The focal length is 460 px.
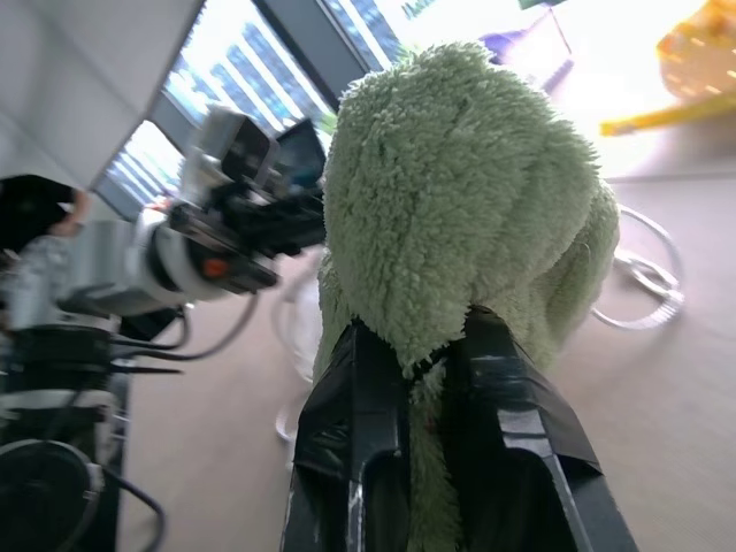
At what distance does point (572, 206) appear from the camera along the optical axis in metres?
0.07

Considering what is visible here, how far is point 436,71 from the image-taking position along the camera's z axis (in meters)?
0.07

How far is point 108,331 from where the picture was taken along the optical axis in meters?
0.32

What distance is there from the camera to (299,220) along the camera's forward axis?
0.25 m

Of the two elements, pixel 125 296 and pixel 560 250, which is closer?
pixel 560 250

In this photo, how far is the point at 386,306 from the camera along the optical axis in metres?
0.07

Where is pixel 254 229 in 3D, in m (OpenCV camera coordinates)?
(-0.061, -0.026, 0.254)

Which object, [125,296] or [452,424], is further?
[125,296]

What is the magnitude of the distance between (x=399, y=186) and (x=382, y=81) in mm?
20

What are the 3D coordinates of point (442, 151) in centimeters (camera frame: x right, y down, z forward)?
(1.2, -1.9, 6.9)

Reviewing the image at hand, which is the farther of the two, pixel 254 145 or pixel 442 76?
pixel 254 145

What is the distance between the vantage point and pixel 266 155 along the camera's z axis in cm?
30.4

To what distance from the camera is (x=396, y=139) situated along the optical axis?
0.232ft

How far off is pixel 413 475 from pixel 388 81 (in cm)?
6.3

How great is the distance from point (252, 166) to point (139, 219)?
8.3cm

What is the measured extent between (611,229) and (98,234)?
0.30 m

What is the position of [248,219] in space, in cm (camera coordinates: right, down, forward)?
(-6.4, -3.2, 25.3)

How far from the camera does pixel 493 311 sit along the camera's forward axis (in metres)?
0.08

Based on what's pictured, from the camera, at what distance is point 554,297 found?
0.351 feet

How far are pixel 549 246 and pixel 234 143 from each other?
25.3 centimetres

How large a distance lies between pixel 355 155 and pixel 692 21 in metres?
0.28
